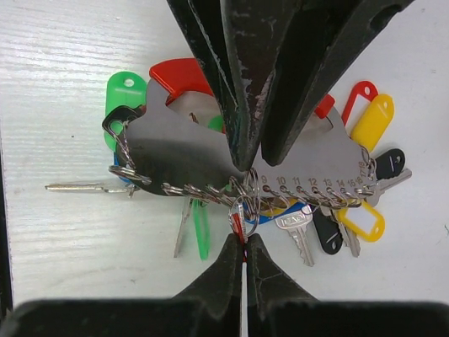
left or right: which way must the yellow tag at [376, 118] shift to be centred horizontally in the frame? left
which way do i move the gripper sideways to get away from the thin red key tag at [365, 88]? left
